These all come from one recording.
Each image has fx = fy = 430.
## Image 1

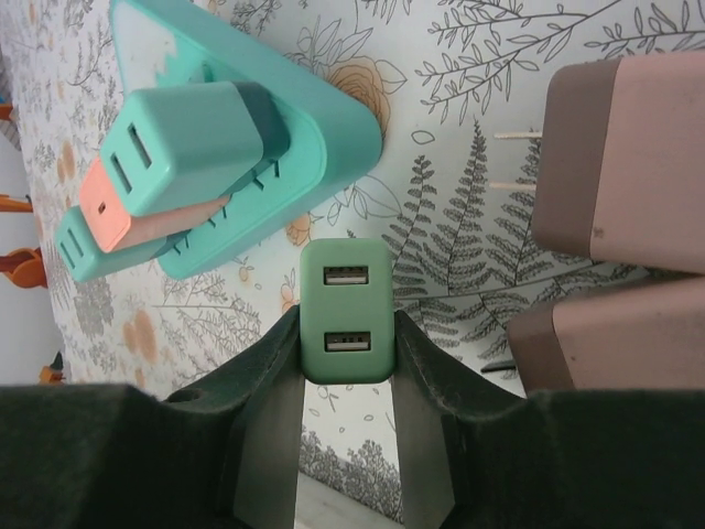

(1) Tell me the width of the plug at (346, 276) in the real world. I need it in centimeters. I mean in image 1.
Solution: 2.5
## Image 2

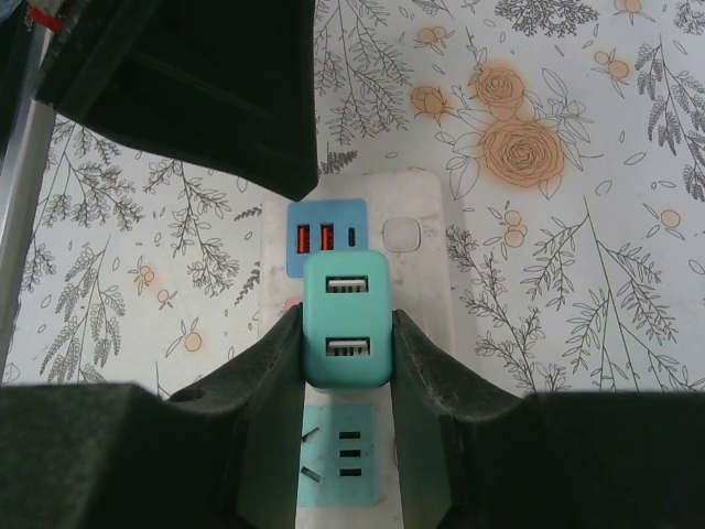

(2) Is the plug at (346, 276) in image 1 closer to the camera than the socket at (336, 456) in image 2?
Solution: Yes.
